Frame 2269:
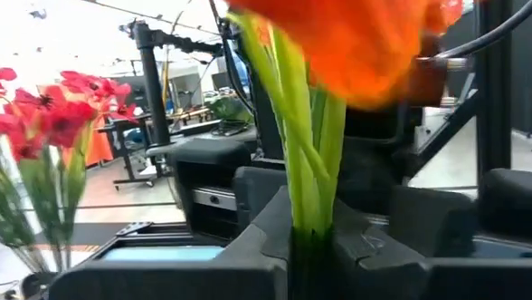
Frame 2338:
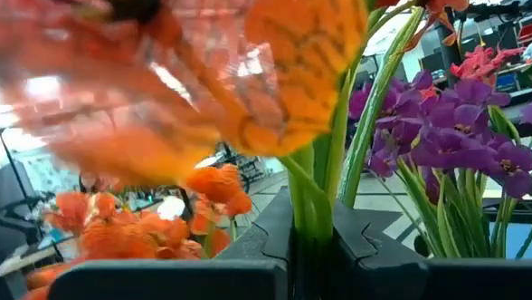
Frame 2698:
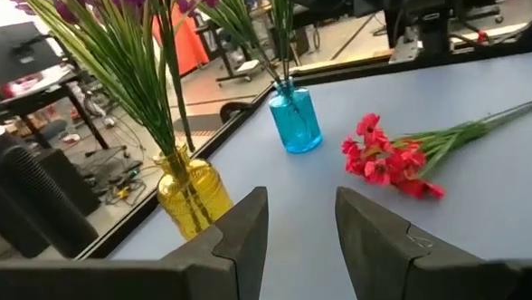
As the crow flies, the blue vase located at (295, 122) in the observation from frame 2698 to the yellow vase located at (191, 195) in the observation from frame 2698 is 0.204 m.
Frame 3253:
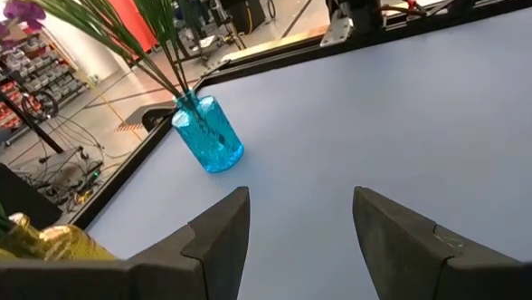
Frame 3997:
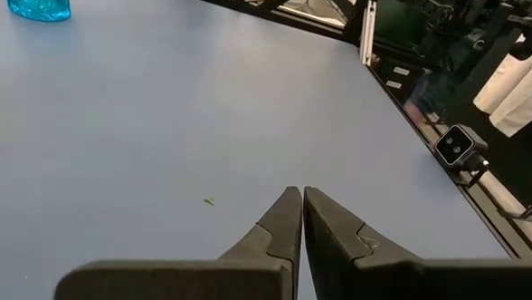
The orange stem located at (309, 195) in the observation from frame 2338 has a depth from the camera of 0.076 m.
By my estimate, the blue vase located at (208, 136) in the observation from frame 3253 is 0.368 m from the camera.
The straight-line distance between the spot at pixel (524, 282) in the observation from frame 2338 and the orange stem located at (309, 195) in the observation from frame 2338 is 0.047 m.
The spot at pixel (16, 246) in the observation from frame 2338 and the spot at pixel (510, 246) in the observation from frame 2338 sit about 3.031 m from each other.
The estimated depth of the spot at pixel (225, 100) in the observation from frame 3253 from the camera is 0.565 m.
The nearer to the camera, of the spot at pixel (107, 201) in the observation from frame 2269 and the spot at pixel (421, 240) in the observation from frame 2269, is the spot at pixel (421, 240) in the observation from frame 2269.
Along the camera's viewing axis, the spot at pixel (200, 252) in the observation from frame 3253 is 0.062 m out.
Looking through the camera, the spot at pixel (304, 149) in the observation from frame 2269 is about 0.075 m away.
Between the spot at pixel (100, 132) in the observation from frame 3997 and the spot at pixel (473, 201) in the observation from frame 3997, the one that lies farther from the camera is the spot at pixel (473, 201) in the observation from frame 3997.
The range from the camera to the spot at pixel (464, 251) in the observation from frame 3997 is 0.282 m.
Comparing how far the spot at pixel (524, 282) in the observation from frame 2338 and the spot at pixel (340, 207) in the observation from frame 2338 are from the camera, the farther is the spot at pixel (340, 207) in the observation from frame 2338.
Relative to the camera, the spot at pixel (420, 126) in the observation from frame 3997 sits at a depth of 0.467 m.
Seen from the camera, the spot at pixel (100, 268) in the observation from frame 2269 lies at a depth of 0.036 m.
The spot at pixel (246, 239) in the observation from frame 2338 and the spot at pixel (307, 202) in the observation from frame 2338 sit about 0.019 m from each other.
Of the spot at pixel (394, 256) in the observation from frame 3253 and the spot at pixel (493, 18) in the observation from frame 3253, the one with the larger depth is the spot at pixel (493, 18) in the observation from frame 3253.
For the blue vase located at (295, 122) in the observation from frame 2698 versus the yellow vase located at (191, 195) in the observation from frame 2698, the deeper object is the blue vase.
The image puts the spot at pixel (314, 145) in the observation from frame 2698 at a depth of 0.444 m.
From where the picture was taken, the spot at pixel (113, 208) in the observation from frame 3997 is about 0.208 m away.
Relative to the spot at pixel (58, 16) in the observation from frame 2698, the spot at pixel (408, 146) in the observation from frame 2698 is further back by 0.119 m.
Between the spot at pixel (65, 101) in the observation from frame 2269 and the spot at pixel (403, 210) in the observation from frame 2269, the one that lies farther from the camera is the spot at pixel (65, 101) in the observation from frame 2269.
